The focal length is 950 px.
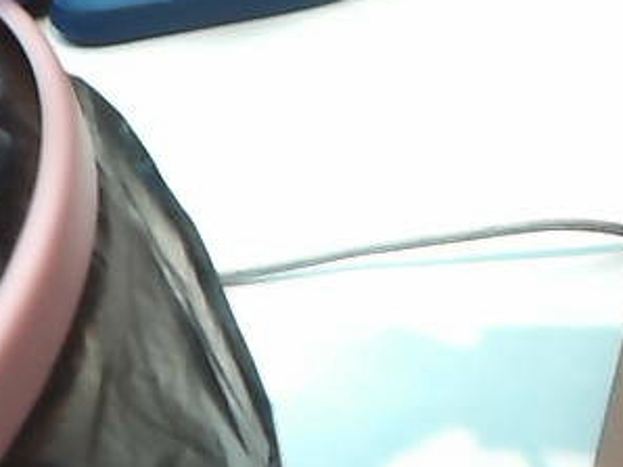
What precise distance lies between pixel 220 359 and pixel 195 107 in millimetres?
531

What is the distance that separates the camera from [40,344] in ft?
0.356

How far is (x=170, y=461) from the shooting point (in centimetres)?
12.7

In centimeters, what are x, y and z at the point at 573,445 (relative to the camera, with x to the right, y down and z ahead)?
(11.6, 9.4, 42.8)

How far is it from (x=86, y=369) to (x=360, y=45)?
23.96 inches

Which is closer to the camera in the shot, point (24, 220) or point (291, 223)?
point (24, 220)

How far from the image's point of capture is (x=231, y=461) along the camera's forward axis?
0.139 m

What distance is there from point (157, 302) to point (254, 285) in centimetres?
38.5

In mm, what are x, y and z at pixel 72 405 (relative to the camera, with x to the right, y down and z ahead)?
(-29, 21, 113)

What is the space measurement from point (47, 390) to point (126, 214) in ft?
0.151

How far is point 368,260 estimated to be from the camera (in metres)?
0.532

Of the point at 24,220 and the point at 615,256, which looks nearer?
the point at 24,220

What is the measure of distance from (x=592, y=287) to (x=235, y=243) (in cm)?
19.6

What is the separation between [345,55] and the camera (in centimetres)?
69.5

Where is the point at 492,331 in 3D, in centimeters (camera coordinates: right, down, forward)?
(9.0, 5.0, 48.4)

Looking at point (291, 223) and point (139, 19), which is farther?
point (139, 19)

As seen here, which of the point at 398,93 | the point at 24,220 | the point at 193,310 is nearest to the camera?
the point at 24,220

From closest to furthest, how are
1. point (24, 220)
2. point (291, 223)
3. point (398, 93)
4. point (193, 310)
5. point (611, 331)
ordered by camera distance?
1. point (24, 220)
2. point (193, 310)
3. point (611, 331)
4. point (291, 223)
5. point (398, 93)

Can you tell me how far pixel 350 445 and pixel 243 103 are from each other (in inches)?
11.84

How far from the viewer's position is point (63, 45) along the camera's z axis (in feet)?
2.475

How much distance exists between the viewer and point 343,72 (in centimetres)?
67.9

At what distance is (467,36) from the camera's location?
697 millimetres

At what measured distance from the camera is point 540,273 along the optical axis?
51.2 centimetres
